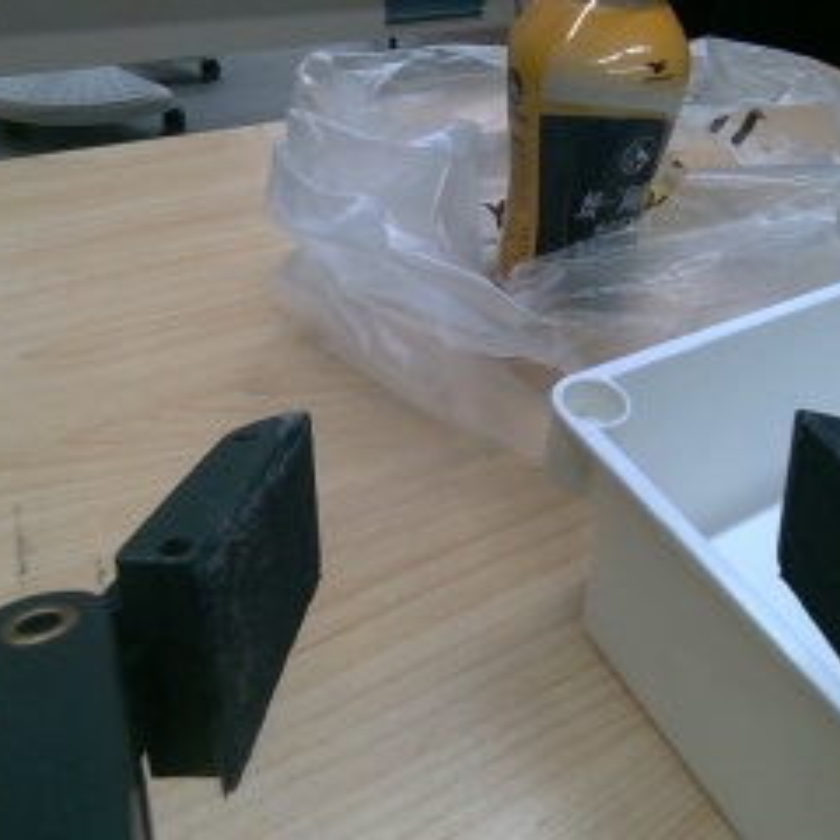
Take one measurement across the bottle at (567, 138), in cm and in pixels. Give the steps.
Real size ≈ 4.9 cm
Edges: (511, 136), (665, 144)
Size in the image = √((665 − 511)² + (144 − 136)²) = 154 px
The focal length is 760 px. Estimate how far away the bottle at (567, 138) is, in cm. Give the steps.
Distance = focal length × real size ÷ size in the image = 760 × 4.9 ÷ 154 = 24.2 cm
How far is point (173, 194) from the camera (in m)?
0.399
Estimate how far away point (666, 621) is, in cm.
17.8
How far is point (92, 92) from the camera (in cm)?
166.7
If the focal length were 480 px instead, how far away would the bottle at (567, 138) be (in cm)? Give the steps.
Distance = focal length × real size ÷ size in the image = 480 × 4.9 ÷ 154 = 15.3 cm
